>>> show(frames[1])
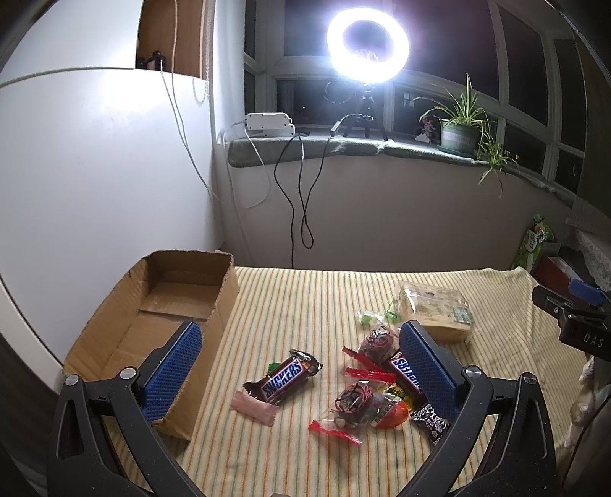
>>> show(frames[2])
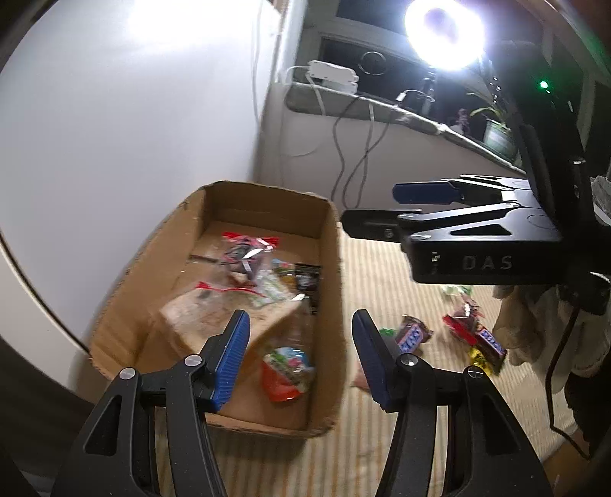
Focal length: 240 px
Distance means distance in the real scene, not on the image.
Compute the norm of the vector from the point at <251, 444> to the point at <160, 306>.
The distance is about 0.151 meters.
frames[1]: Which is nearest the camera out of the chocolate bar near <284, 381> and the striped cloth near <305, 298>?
The chocolate bar is the nearer one.
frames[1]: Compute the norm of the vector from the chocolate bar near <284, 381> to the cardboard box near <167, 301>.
About 0.229 meters, straight-line.
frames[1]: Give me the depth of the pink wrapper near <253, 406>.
I'd say 0.195 meters.
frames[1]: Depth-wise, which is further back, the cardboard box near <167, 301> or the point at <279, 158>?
The point at <279, 158>, I'd say.
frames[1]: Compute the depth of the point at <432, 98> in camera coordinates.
1.018 meters, roughly.
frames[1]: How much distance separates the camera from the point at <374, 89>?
The camera is 1.072 meters from the point at <374, 89>.
